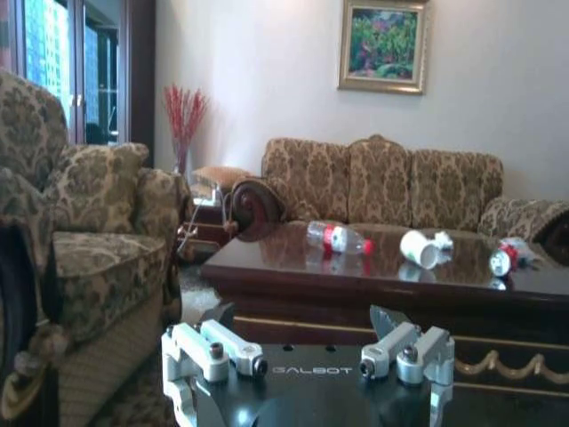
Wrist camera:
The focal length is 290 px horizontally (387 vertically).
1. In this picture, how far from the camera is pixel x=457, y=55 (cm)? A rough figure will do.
281 cm
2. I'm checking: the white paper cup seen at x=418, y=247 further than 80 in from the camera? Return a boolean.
False
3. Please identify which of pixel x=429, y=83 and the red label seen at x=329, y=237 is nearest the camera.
The red label seen at x=329, y=237
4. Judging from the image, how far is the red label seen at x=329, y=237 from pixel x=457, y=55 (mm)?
2686 mm
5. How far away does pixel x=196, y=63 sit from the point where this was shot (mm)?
2951 mm
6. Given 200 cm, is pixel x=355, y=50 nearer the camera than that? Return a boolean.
False
